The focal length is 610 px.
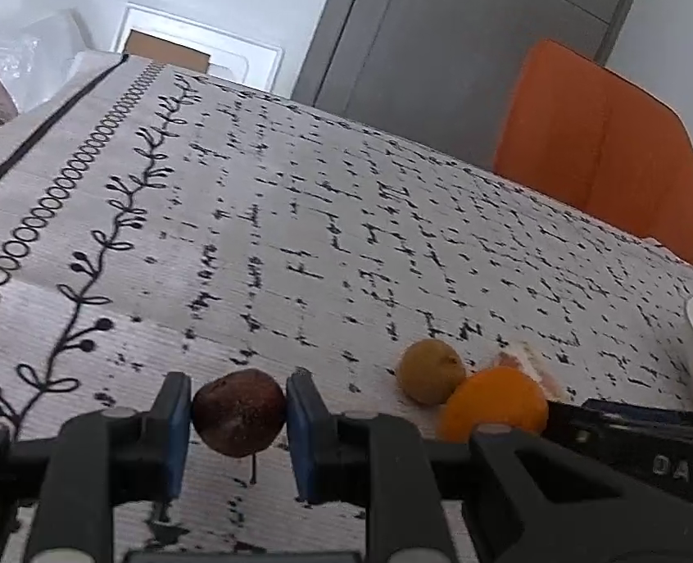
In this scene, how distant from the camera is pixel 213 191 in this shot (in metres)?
0.32

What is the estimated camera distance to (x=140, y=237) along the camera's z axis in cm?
25.3

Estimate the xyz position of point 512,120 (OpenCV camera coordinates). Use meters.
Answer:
(0.222, -0.204, 0.760)

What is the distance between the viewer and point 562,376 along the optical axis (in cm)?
31.2

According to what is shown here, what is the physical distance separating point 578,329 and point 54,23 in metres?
1.50

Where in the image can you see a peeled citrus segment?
[523,355]

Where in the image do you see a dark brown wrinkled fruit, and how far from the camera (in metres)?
(237,412), 0.131 metres

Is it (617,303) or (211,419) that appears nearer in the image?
(211,419)

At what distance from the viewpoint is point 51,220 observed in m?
0.24

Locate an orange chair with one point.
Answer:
[609,154]

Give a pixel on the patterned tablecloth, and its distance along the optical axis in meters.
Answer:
(330,228), 0.335 meters

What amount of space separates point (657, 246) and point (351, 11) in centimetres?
121.7

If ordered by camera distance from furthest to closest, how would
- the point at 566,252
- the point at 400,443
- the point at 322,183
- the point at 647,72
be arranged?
the point at 647,72 → the point at 566,252 → the point at 322,183 → the point at 400,443

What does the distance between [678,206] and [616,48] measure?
1033 mm

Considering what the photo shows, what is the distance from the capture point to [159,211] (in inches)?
11.01

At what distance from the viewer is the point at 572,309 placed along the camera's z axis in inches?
14.79

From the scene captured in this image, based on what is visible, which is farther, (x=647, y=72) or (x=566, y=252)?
(x=647, y=72)

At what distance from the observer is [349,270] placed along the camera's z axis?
0.30 m

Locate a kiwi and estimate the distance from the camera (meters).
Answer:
[430, 370], 0.236 meters

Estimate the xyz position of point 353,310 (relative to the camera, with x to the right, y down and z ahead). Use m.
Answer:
(0.003, 0.013, 0.275)

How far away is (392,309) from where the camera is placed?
0.943 feet

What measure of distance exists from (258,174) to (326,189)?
45 millimetres
